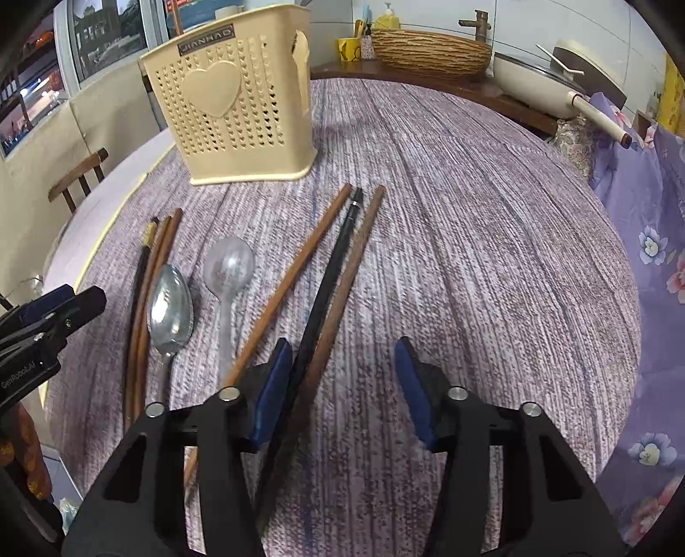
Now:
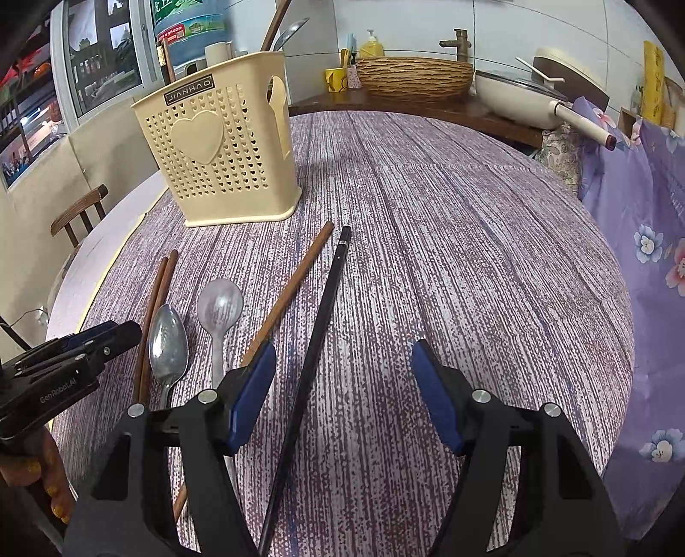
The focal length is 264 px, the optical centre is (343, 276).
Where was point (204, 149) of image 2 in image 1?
[218, 102]
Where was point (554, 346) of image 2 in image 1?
[571, 330]
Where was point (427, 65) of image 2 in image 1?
[445, 42]
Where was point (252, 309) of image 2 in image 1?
[264, 271]
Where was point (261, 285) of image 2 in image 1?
[274, 246]
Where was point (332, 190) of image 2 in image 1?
[349, 153]
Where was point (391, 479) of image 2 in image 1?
[413, 460]
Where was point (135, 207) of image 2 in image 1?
[137, 167]
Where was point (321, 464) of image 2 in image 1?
[340, 443]
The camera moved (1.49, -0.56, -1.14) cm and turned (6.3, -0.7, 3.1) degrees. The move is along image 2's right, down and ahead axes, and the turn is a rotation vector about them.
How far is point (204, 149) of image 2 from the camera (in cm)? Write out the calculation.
Match in image 1: (218, 102)
Lens distortion: too large to triangulate
Estimated depth ≈ 18.6 cm
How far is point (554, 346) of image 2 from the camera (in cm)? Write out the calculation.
Match in image 1: (571, 330)
Lens distortion: too large to triangulate
Estimated depth ≈ 12.7 cm
